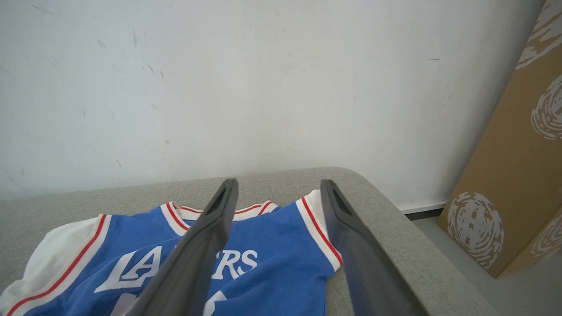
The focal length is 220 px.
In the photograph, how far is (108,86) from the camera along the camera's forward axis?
1.418ft

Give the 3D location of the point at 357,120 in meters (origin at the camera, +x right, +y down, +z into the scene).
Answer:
(0.207, -0.096, 0.575)

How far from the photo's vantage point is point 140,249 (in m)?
0.236

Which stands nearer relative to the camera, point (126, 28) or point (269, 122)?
point (126, 28)

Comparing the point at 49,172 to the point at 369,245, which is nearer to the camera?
the point at 369,245

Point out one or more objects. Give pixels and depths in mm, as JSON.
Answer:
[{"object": "garment", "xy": [281, 258], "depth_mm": 251}, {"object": "brown patterned cardboard box", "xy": [513, 175], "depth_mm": 541}]

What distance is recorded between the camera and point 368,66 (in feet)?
1.666

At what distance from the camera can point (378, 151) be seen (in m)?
0.639

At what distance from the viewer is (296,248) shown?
0.264m

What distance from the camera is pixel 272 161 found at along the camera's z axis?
59.1cm

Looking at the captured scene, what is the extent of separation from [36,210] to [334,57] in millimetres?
640

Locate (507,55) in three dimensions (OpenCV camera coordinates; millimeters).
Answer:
(626, -277, 556)

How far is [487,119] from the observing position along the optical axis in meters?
0.657

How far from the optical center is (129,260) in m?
0.225

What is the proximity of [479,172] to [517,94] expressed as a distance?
0.233m

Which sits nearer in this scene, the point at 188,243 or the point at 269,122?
the point at 188,243

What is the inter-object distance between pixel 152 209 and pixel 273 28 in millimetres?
406

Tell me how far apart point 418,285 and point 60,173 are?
74.7 cm
